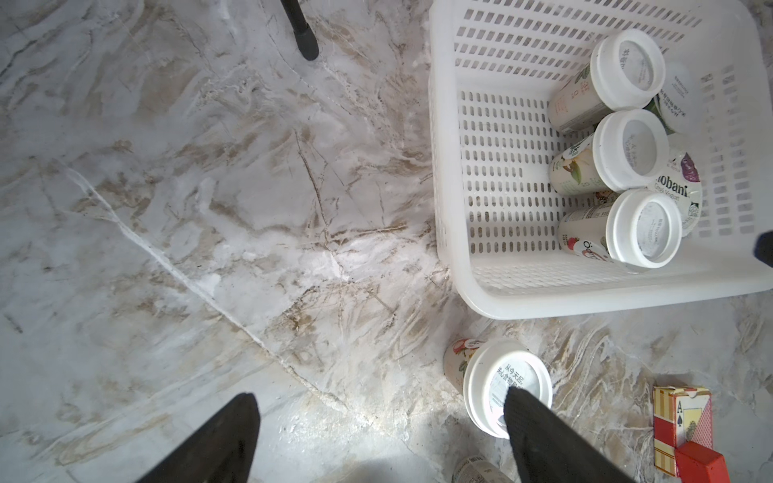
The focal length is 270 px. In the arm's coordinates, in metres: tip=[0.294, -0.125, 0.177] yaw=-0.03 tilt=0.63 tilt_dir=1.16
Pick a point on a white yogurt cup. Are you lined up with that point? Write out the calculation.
White yogurt cup: at (618, 83)
Spot straight below the gripper: (337, 326)
Gap right in the picture ≈ 0.232 m
Gap up in the picture ≈ 0.201 m
Picture right, in the arm's axes = (cos(yaw), sin(yaw)) = (cos(-0.03), sin(-0.03)) = (1.000, -0.030)
Picture up, in the arm's axes = (-sin(yaw), cos(yaw)) = (0.030, 1.000)
Move = gap right * picture right + gap up * picture up = 0.232 * (1.000, -0.030) + 0.201 * (0.030, 1.000) = (0.238, 0.194) m
Goal = tip + move = (0.294, -0.125) + (0.238, 0.194) = (0.532, 0.069) m
Length of the move = sqrt(0.238^2 + 0.194^2) = 0.307 m
Lined up (within 0.02 m)? 0.307 >= 0.02, so no
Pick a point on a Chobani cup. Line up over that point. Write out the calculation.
Chobani cup: at (484, 366)
Spot straight below the gripper: (337, 326)
Gap right in the picture ≈ 0.104 m
Gap up in the picture ≈ -0.021 m
Picture right, in the arm's axes = (cos(yaw), sin(yaw)) = (cos(-0.03), sin(-0.03)) = (1.000, -0.030)
Picture up, in the arm's axes = (-sin(yaw), cos(yaw)) = (0.030, 1.000)
Move = gap right * picture right + gap up * picture up = 0.104 * (1.000, -0.030) + (-0.021) * (0.030, 1.000) = (0.103, -0.024) m
Goal = tip + move = (0.294, -0.125) + (0.103, -0.024) = (0.397, -0.149) m
Length of the move = sqrt(0.103^2 + (-0.024)^2) = 0.106 m
Already lined up (within 0.02 m)? 0.106 >= 0.02, so no
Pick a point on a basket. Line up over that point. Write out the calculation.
Basket: at (508, 47)
Spot straight below the gripper: (337, 326)
Gap right in the picture ≈ 0.155 m
Gap up in the picture ≈ 0.250 m
Picture right, in the arm's axes = (cos(yaw), sin(yaw)) = (cos(-0.03), sin(-0.03)) = (1.000, -0.030)
Picture up, in the arm's axes = (-sin(yaw), cos(yaw)) = (0.030, 1.000)
Move = gap right * picture right + gap up * picture up = 0.155 * (1.000, -0.030) + 0.250 * (0.030, 1.000) = (0.163, 0.245) m
Goal = tip + move = (0.294, -0.125) + (0.163, 0.245) = (0.457, 0.120) m
Length of the move = sqrt(0.163^2 + 0.245^2) = 0.294 m
Already lined up (within 0.02 m)? 0.294 >= 0.02, so no
